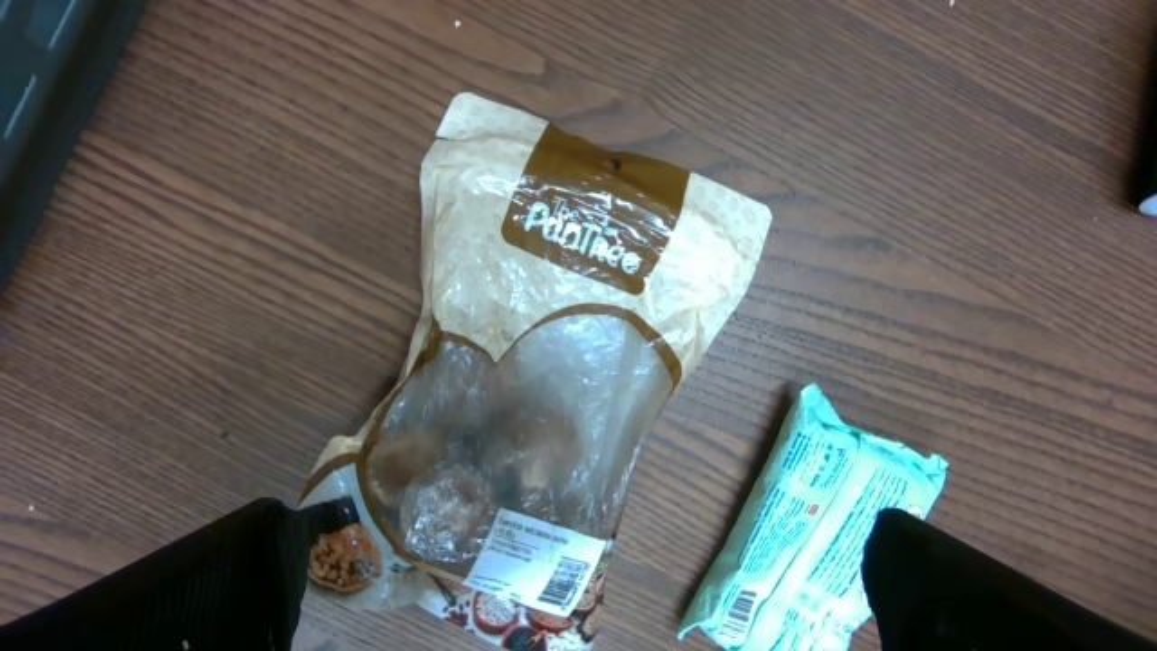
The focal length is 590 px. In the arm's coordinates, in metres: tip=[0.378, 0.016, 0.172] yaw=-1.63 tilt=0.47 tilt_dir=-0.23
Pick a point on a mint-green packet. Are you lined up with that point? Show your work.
Mint-green packet: pixel (816, 525)
Where the gripper would land: (546, 411)
Gap right in the picture ≈ 0.119 m
Gap up in the picture ≈ -0.050 m
Picture right, in the arm's axes = (cos(yaw), sin(yaw)) = (cos(-1.63), sin(-1.63)) = (-0.059, -0.998)
Picture up, in the arm's axes = (-sin(yaw), cos(yaw)) = (0.998, -0.059)
Move = gap right × picture right + gap up × picture up = 0.119 × (-0.059, -0.998) + (-0.050) × (0.998, -0.059) = (-0.057, -0.116) m
Target = tip + move = (0.378, 0.016) + (-0.057, -0.116) = (0.321, -0.100) m
Distance to move = √((-0.057)² + (-0.116)²) = 0.129 m
Lined up (within 0.02 m)? 0.129 ≥ 0.02, so no
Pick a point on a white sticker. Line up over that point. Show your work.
White sticker: pixel (541, 570)
Where the gripper would land: (546, 411)
Gap right in the picture ≈ -0.002 m
Gap up in the picture ≈ -0.063 m
Picture right, in the arm's axes = (cos(yaw), sin(yaw)) = (cos(-1.63), sin(-1.63)) = (-0.059, -0.998)
Picture up, in the arm's axes = (-sin(yaw), cos(yaw)) = (0.998, -0.059)
Move = gap right × picture right + gap up × picture up = -0.002 × (-0.059, -0.998) + (-0.063) × (0.998, -0.059) = (-0.063, 0.006) m
Target = tip + move = (0.378, 0.016) + (-0.063, 0.006) = (0.315, 0.022) m
Distance to move = √((-0.063)² + 0.006²) = 0.063 m
Lined up already (within 0.02 m)? 0.063 ≥ 0.02, so no
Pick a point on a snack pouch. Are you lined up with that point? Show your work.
Snack pouch: pixel (541, 362)
Where the gripper would land: (546, 411)
Gap right in the picture ≈ -0.003 m
Gap up in the picture ≈ 0.020 m
Picture right, in the arm's axes = (cos(yaw), sin(yaw)) = (cos(-1.63), sin(-1.63)) = (-0.059, -0.998)
Picture up, in the arm's axes = (-sin(yaw), cos(yaw)) = (0.998, -0.059)
Move = gap right × picture right + gap up × picture up = -0.003 × (-0.059, -0.998) + 0.020 × (0.998, -0.059) = (0.020, 0.002) m
Target = tip + move = (0.378, 0.016) + (0.020, 0.002) = (0.398, 0.018) m
Distance to move = √(0.020² + 0.002²) = 0.02010 m
Lined up (within 0.02 m)? 0.02010 ≥ 0.02, so no
